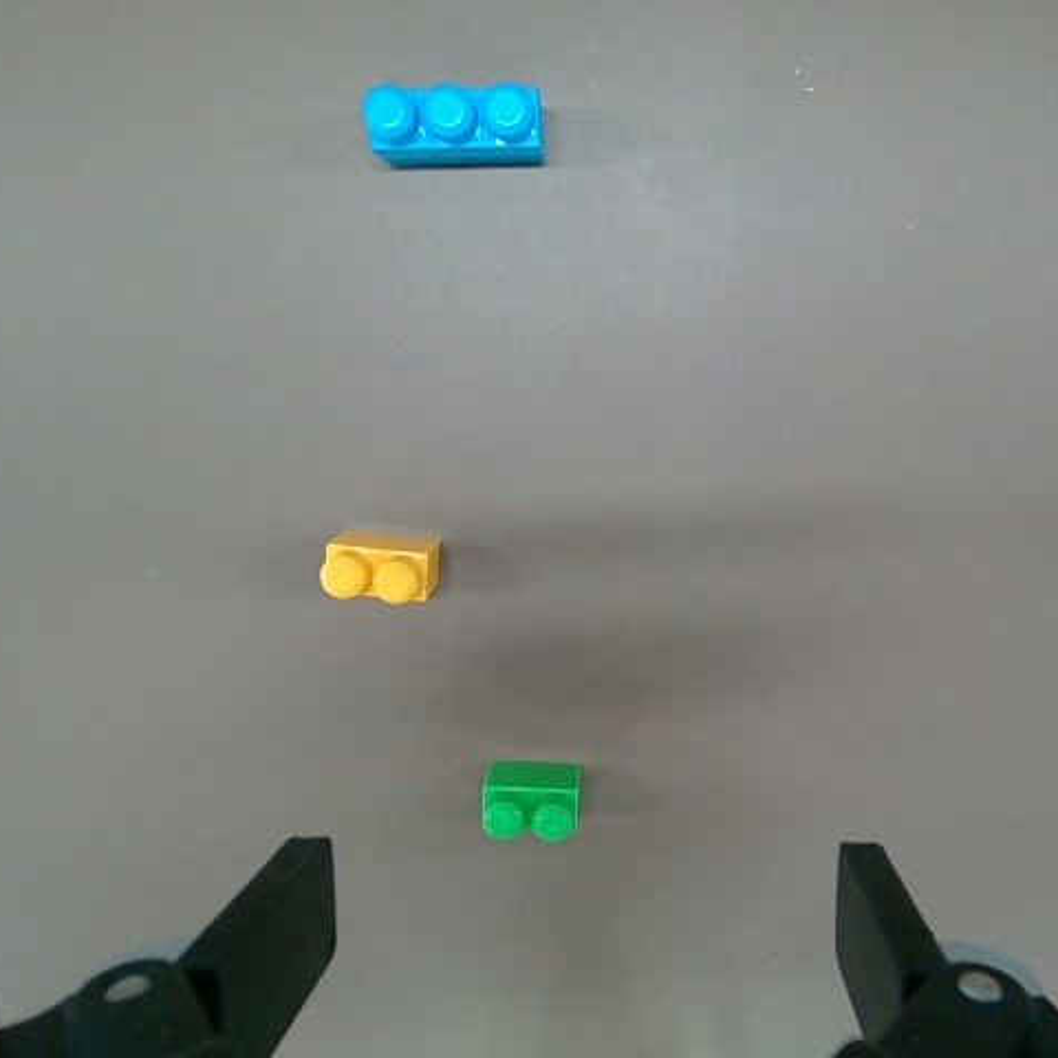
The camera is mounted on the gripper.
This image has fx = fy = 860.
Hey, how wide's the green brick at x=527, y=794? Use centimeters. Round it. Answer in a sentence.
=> It measures about 6 centimeters.
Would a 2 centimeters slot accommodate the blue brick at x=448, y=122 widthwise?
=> Nope.
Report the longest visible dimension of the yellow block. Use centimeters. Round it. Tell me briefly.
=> Roughly 7 centimeters at its longest.
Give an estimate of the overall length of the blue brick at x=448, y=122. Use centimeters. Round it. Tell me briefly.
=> Looks like 9 centimeters.
